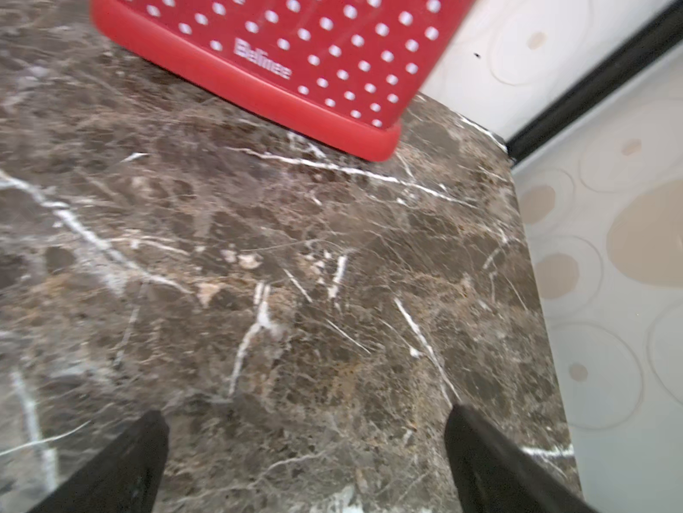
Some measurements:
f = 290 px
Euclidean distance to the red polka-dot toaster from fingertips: 8.9 inches
